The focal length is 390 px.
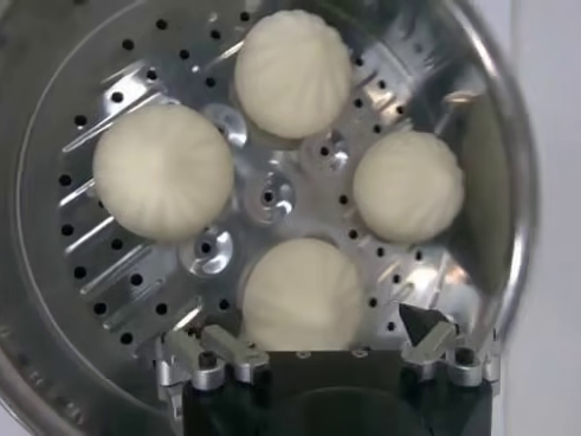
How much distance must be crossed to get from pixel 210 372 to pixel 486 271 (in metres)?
0.172

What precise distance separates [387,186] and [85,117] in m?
0.185

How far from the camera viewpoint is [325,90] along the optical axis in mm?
228

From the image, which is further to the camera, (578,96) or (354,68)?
(578,96)

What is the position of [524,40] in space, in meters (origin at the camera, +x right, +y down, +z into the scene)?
(0.236, -0.178, 0.385)

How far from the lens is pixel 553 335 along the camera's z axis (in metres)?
0.342

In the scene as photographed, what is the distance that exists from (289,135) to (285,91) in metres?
0.029

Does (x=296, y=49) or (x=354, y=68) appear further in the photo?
(x=354, y=68)

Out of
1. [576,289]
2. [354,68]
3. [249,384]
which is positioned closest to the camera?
[249,384]

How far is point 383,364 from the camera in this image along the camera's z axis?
155 millimetres

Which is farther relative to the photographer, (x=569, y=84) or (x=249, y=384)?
(x=569, y=84)

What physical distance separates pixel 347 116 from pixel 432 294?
138mm

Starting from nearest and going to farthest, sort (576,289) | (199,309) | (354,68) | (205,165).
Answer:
1. (205,165)
2. (199,309)
3. (354,68)
4. (576,289)

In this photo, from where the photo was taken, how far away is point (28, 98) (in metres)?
0.213

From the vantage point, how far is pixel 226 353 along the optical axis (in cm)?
15.8

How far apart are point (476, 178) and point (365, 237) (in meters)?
0.081

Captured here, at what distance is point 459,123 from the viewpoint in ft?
0.840

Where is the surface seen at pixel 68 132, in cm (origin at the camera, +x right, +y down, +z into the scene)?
(-12.6, -4.9, 22.8)

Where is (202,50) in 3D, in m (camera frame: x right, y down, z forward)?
(-0.055, -0.106, 0.251)

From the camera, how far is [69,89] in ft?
0.752

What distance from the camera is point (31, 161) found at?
0.717 feet

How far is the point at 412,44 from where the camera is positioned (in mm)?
257

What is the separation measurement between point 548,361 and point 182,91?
0.374 meters
